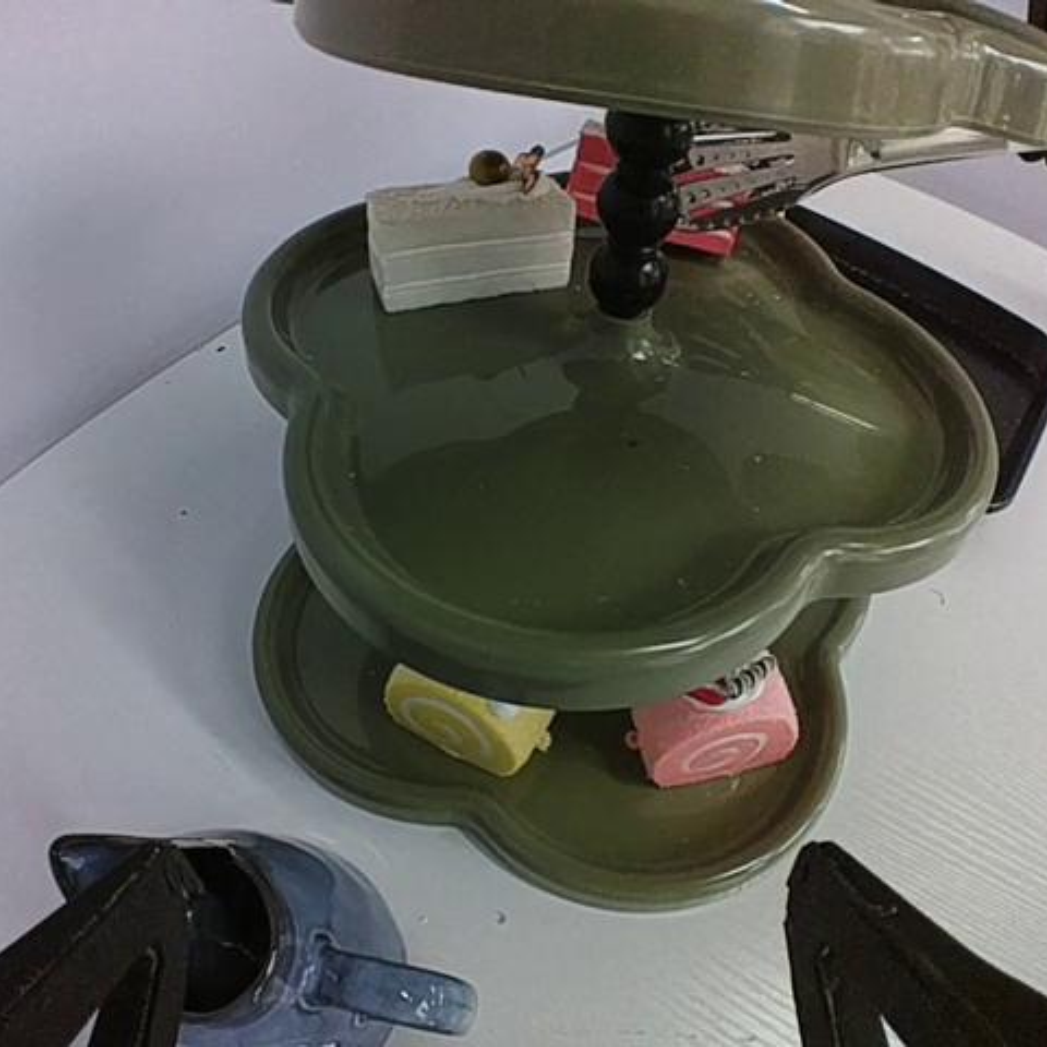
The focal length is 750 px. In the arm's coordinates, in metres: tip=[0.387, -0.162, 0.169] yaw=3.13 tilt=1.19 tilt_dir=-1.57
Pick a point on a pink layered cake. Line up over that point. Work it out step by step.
Pink layered cake: at (725, 729)
Where the gripper would land: (508, 1004)
Offset right in the image ~ 0.075 m
Offset up in the image ~ 0.082 m
Image right, in the arm's axes = (cos(yaw), sin(yaw)) = (cos(3.13), sin(3.13)) = (-1.000, 0.012)
Image up, in the arm's axes = (-sin(yaw), cos(yaw)) = (-0.012, -1.000)
Move = offset right * image right + offset up * image up = 0.075 * (-1.000, 0.012) + 0.082 * (-0.012, -1.000) = (-0.076, -0.081) m
New position = tip + move = (0.387, -0.162) + (-0.076, -0.081) = (0.311, -0.243) m
Distance to move = sqrt((-0.076)**2 + (-0.081)**2) = 0.111 m
Lined up before moving (within 0.02 m)? 0.111 >= 0.02, so no
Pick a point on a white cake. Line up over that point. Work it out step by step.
White cake: at (459, 241)
Where the gripper would land: (508, 1004)
Offset right in the image ~ -0.011 m
Offset up in the image ~ 0.203 m
Image right, in the arm's axes = (cos(yaw), sin(yaw)) = (cos(3.13), sin(3.13)) = (-1.000, 0.012)
Image up, in the arm's axes = (-sin(yaw), cos(yaw)) = (-0.012, -1.000)
Move = offset right * image right + offset up * image up = -0.011 * (-1.000, 0.012) + 0.203 * (-0.012, -1.000) = (0.009, -0.203) m
New position = tip + move = (0.387, -0.162) + (0.009, -0.203) = (0.396, -0.365) m
Distance to move = sqrt(0.009**2 + (-0.203)**2) = 0.203 m
Lined up before moving (within 0.02 m)? 0.203 >= 0.02, so no
